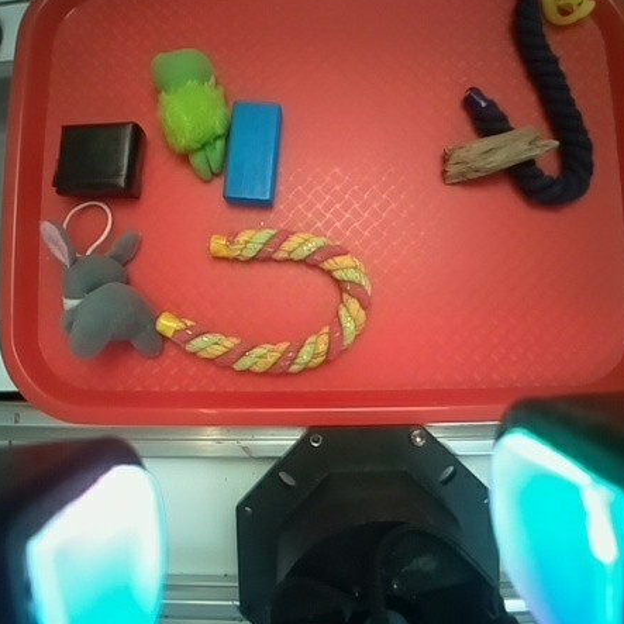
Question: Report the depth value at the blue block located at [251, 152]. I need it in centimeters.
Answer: Somewhere near 26.7 centimeters.

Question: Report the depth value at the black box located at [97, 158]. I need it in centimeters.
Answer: Somewhere near 26.1 centimeters.

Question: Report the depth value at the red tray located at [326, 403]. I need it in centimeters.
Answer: Somewhere near 26.2 centimeters.

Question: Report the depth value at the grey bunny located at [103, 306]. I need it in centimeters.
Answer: Somewhere near 24.4 centimeters.

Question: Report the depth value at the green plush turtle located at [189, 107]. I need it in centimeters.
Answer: Somewhere near 25.5 centimeters.

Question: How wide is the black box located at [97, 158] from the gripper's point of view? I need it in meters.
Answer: About 0.049 meters across.

